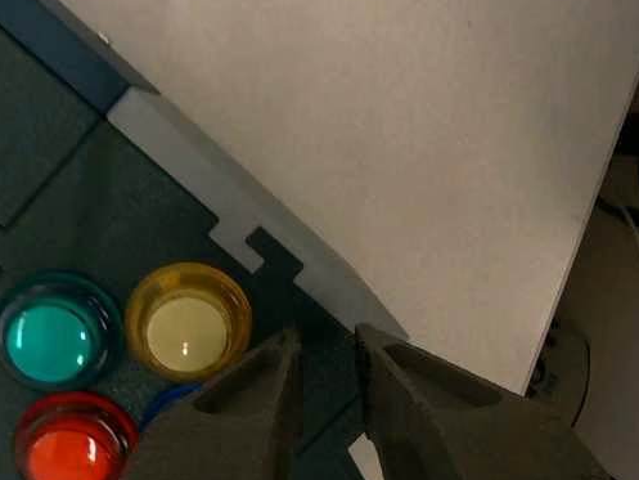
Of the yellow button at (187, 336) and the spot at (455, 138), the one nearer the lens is the yellow button at (187, 336).
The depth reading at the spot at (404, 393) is 10 centimeters.
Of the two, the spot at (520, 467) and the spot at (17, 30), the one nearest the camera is the spot at (520, 467).
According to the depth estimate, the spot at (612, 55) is 24 centimeters from the camera.
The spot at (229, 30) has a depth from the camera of 21 centimeters.
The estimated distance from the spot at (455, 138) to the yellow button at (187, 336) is 15 centimeters.
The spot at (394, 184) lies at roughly 24 centimeters from the camera.
